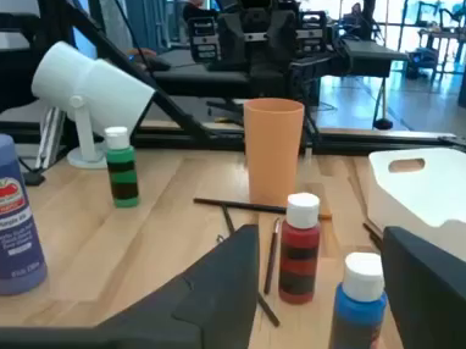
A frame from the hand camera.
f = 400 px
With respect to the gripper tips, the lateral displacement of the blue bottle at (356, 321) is 3.1 cm right.
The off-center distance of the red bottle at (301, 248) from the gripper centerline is 0.1 cm left.
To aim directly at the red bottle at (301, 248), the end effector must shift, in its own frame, down.
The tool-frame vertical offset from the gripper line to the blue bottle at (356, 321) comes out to 10.3 cm down.
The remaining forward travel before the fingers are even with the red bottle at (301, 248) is 20.1 cm.
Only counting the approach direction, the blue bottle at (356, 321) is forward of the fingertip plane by 11.0 cm.
